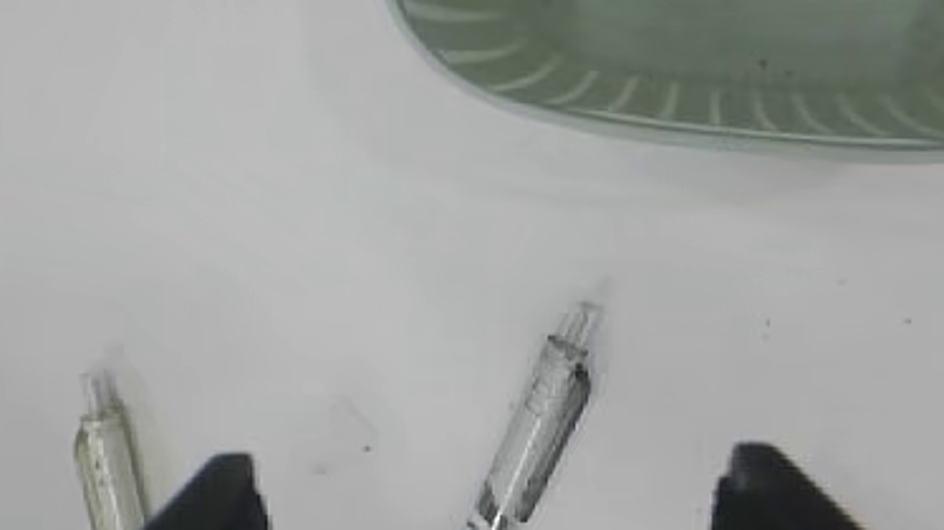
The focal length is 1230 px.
Prompt: Is the separation between the pen @ [556, 392] and the tool tip below 300 millimetres? Return a boolean.
Response: true

